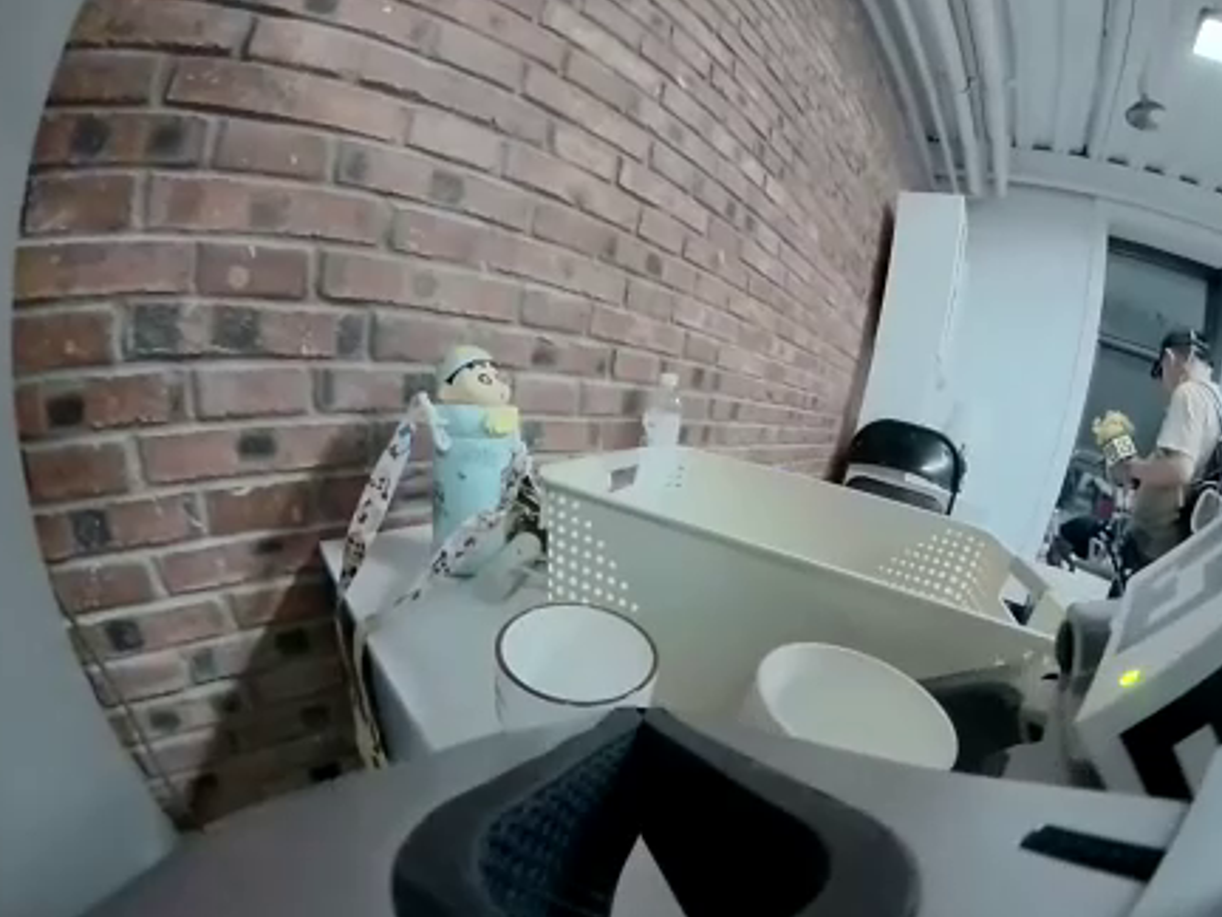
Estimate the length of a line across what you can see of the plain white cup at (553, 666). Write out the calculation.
Physical size: about 7.5 cm
Opposite edges: (496, 666), (657, 666)
Size in the image = 657 - 496 = 161 px
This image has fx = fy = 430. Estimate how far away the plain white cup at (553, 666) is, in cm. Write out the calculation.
Depth = focal length * physical size / size in the image = 430 * 7.5 / 161 = 20.0 cm
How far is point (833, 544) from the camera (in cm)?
41.6
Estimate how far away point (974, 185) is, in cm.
176.7
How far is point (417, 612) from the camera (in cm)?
33.5
